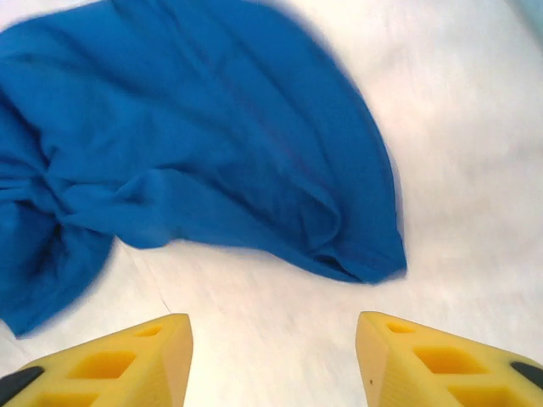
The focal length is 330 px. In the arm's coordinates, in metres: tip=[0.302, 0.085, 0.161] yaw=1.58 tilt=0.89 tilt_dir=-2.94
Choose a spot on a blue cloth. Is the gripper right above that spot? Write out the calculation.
Blue cloth: at (163, 120)
Where the gripper would land: (324, 341)
Gap right in the image ~ -0.121 m
Gap up in the image ~ 0.178 m
Image right, in the arm's axes = (cos(yaw), sin(yaw)) = (cos(1.58), sin(1.58)) = (-0.009, 1.000)
Image up, in the arm's axes = (-sin(yaw), cos(yaw)) = (-1.000, -0.009)
Move = gap right * image right + gap up * image up = -0.121 * (-0.009, 1.000) + 0.178 * (-1.000, -0.009) = (-0.177, -0.123) m
New position = tip + move = (0.302, 0.085) + (-0.177, -0.123) = (0.125, -0.038) m
Length of the move = sqrt((-0.177)**2 + (-0.123)**2) = 0.216 m
Lined up (within 0.02 m)? 0.216 >= 0.02, so no
